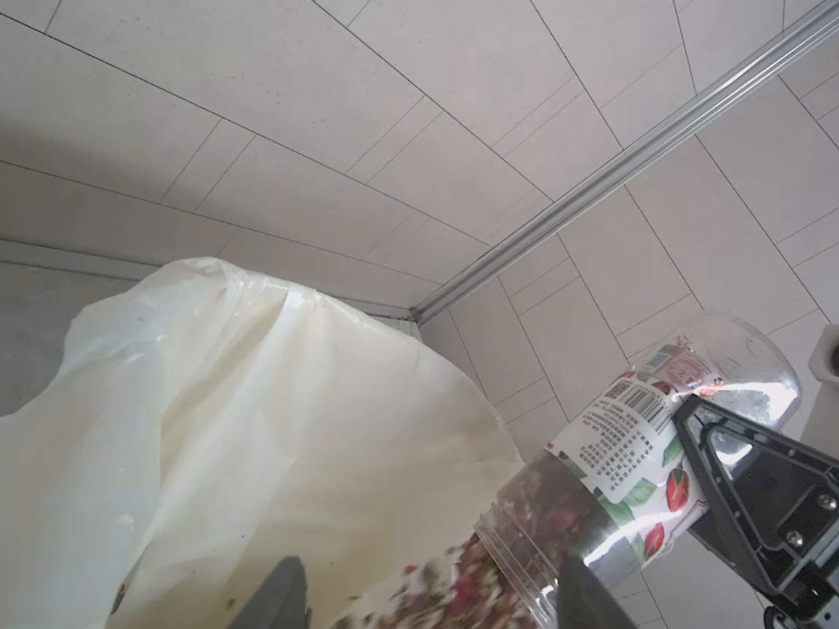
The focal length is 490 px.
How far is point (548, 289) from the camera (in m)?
0.85
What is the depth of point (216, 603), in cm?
32.3
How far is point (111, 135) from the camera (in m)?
0.43
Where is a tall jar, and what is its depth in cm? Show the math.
Position in the image: (601, 501)
Opposite edges: (513, 587), (769, 340)
Size in the image = √((769 - 513)² + (587 - 340)²) = 356 px
Physical size ≈ 18.4 cm
Distance = focal length · physical size / size in the image = 490 · 18.4 / 356 = 25.3 cm
